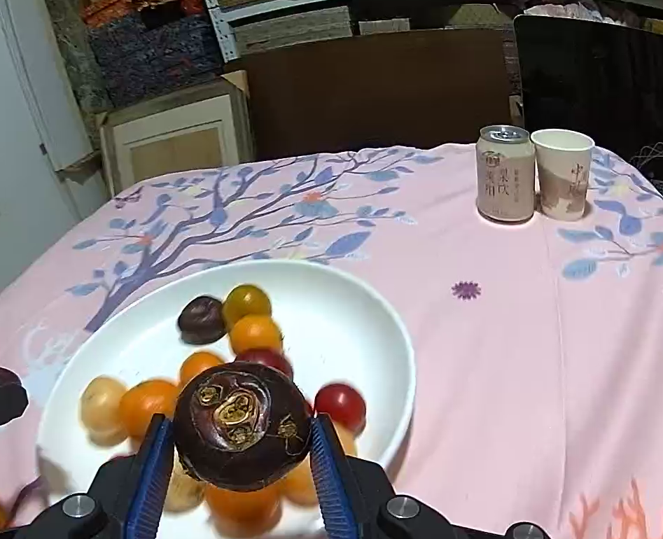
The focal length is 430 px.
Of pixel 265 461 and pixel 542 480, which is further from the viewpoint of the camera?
pixel 542 480

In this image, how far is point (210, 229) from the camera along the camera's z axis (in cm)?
52.2

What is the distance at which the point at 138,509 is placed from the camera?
6.8 cm

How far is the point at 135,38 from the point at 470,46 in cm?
121.0

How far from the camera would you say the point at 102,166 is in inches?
62.67

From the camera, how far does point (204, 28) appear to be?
4.373 feet

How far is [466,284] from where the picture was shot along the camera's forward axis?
35.7 cm

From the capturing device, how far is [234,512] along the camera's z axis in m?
0.175

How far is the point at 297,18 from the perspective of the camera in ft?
4.050

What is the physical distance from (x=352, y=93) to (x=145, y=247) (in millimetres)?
971

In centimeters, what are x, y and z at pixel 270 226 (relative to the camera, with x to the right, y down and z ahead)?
(-7.0, -5.1, 50.0)

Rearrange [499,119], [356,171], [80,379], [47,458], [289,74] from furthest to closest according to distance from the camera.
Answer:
1. [289,74]
2. [499,119]
3. [356,171]
4. [80,379]
5. [47,458]

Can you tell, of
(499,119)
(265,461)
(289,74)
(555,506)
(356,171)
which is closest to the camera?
(265,461)

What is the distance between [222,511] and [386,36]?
1.309 meters

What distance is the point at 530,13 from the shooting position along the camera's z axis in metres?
1.018

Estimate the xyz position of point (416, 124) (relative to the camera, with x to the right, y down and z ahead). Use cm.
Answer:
(27.3, -44.4, 126.6)

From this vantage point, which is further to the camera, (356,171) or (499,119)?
(499,119)

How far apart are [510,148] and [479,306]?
17.2 cm

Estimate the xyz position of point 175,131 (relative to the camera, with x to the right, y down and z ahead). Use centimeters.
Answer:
(-52.9, -50.2, 140.1)

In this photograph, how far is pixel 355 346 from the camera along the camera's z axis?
29.4 cm

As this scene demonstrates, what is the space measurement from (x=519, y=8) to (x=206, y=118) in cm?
110.9

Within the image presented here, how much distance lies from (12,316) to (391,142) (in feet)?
3.791

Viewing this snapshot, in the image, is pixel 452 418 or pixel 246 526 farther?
pixel 452 418
